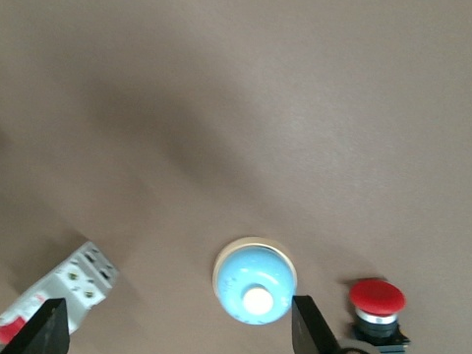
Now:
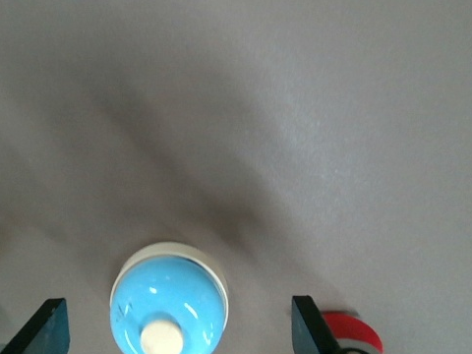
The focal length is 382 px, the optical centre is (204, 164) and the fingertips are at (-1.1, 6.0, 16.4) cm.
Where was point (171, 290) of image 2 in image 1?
[257, 269]
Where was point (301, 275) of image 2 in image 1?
[343, 254]
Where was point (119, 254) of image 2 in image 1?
[215, 246]
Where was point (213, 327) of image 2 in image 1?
[289, 290]
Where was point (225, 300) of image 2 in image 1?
[293, 273]
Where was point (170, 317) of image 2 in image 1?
[261, 285]
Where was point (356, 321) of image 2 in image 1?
[385, 284]
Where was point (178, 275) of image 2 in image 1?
[261, 258]
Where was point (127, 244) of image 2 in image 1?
[219, 239]
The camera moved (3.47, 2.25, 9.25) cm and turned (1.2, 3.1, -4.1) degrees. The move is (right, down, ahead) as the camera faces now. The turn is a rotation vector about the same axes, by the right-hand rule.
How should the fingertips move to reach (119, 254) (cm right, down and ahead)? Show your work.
Match in image 1: (215, 246)
Lens distortion: small
Corrected for the turn = (215, 246) rotated by (-1.2, -3.1, 4.1) degrees = (188, 254)
Shift in x = 188 − 119 = 69 px
Pixels from centre = 188 − 204 = -16 px
Depth = (focal length × move right − pixels from centre × move ahead) ÷ shift = (382 × 3.47 − (-16) × 9.25) ÷ 69 = (1325.54 − (-148)) ÷ 69 = 1473.54 ÷ 69 = 21.4 cm
Right of the camera = (x − centre x) × depth ÷ focal length = (119 − 204) × 21.4 ÷ 382 = -4.8 cm
Down from the camera = (y − centre y) × depth ÷ focal length = (254 − 164) × 21.4 ÷ 382 = 5.0 cm
From the fingertips = (right, down, depth) − fingertips = (-4.8, 5.0, 21.4) − (-1.1, 6.0, 16.4) = (-3.7, -1.0, 5.0) cm
Between the fingers? no
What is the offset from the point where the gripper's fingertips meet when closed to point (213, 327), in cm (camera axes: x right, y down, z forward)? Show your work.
Match in image 1: (289, 290)
Lens distortion: small
Corrected for the turn = (289, 290) rotated by (-1.2, -3.1, 4.1) degrees = (259, 303)
Shift in x = 259 − 213 = 46 px
Pixels from centre = 259 − 204 = 55 px
Depth = (focal length × move right − pixels from centre × move ahead) ÷ shift = (382 × 3.47 − 55 × 9.25) ÷ 46 = (1325.54 − 508.75) ÷ 46 = 816.79 ÷ 46 = 17.8 cm
Right of the camera = (x − centre x) × depth ÷ focal length = (213 − 204) × 17.8 ÷ 382 = 0.4 cm
Down from the camera = (y − centre y) × depth ÷ focal length = (327 − 164) × 17.8 ÷ 382 = 7.6 cm
From the fingertips = (right, down, depth) − fingertips = (0.4, 7.6, 17.8) − (-1.1, 6.0, 16.4) = (1.5, 1.6, 1.4) cm
Between the fingers? no
